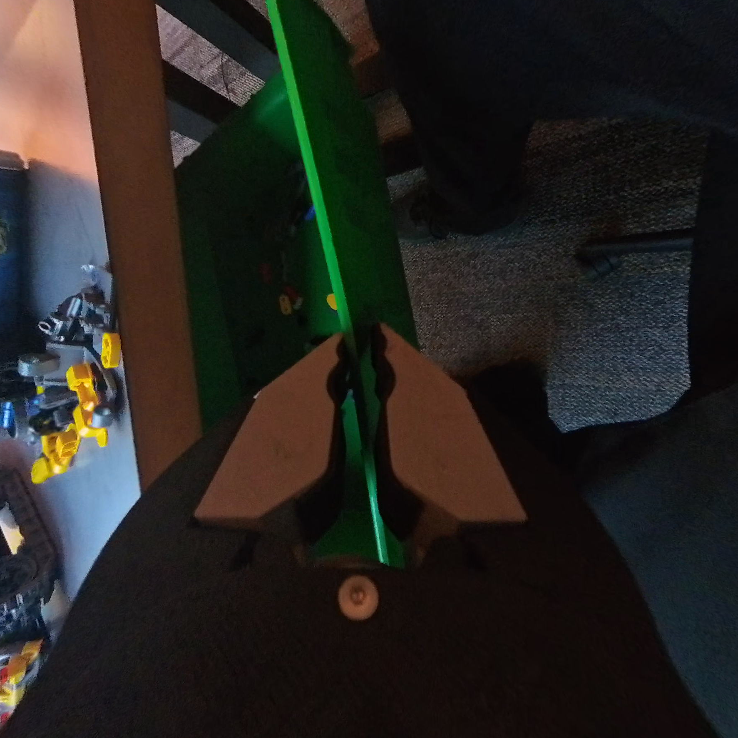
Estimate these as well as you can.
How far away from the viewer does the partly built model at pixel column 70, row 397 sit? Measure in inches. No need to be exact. 6
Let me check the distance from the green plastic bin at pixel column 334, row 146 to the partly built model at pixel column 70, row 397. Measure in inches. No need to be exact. 7
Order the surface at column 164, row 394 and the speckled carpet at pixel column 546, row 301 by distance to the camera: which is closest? surface at column 164, row 394
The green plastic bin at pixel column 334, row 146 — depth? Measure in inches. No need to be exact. 6
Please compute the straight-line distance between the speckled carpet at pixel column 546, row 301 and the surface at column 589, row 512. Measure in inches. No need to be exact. 26
